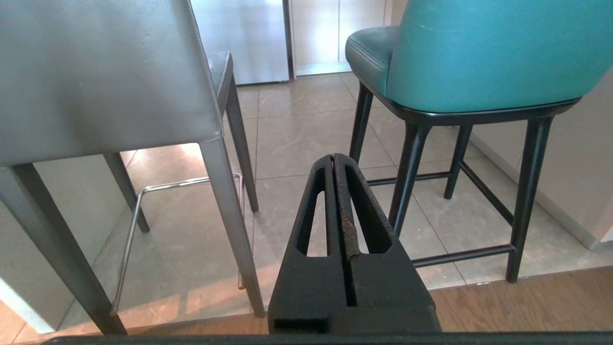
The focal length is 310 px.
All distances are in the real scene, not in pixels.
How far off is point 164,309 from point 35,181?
479 millimetres

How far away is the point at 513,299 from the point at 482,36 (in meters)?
0.725

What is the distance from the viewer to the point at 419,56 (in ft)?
1.522

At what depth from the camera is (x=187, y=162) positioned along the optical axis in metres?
1.421

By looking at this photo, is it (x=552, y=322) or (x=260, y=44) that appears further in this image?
(x=260, y=44)

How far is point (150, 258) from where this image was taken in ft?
3.211

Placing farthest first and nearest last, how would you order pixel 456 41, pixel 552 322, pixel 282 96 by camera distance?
1. pixel 282 96
2. pixel 552 322
3. pixel 456 41

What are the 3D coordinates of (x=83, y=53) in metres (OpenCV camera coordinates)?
(-0.301, -0.160, 0.409)

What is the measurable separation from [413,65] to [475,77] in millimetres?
93

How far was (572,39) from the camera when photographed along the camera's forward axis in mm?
443

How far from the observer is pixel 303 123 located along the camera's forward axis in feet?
5.600

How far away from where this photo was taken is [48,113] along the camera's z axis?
442 millimetres

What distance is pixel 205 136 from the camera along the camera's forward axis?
510 mm

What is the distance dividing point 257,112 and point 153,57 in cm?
142.3

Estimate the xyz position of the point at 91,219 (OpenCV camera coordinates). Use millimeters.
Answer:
(-693, 144, 979)

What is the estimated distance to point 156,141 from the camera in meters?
0.497

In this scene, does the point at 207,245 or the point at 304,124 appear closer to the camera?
the point at 207,245

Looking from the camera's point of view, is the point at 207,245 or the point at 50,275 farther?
the point at 207,245

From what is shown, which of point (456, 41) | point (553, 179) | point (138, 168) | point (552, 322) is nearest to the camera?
point (456, 41)

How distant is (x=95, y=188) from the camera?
1.009 m

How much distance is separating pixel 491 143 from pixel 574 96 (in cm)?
77.7

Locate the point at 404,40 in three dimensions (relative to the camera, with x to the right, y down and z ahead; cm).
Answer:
(14.5, -20.4, 47.1)

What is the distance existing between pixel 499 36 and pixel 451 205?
80.4cm
